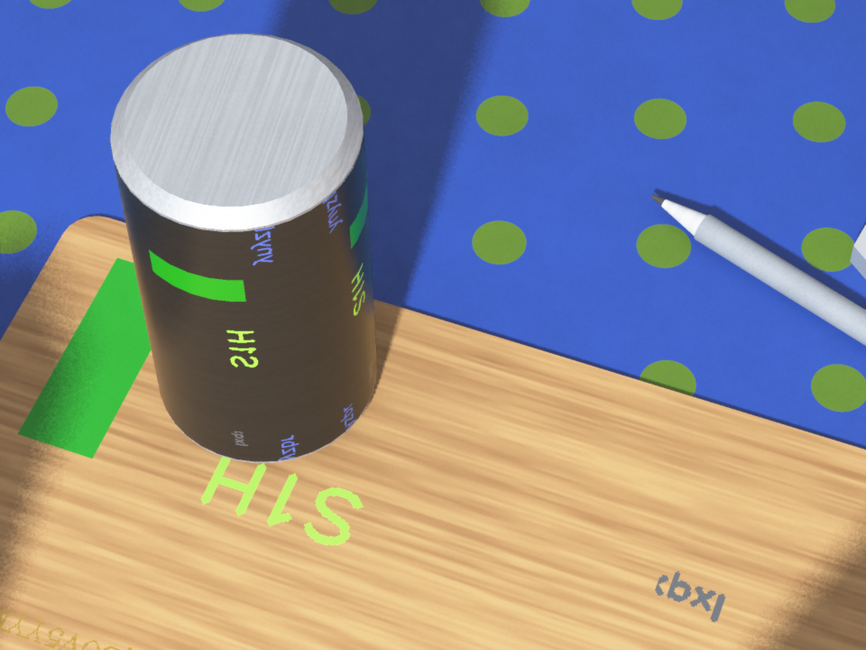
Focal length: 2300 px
### How far does the camera sit from the can located at (251, 242)? Report lengths in centimeters. Just the number.
58.7

### How far is it from point (480, 629) over to the can located at (251, 242)? Report lengths in centimeters. Just the number.
13.7

### Point (701, 172) or point (312, 204), which one's closer?
point (312, 204)

### If I'm looking through this camera, how far away is point (290, 365)? Report lengths in centimeters. Just the number.
63.6

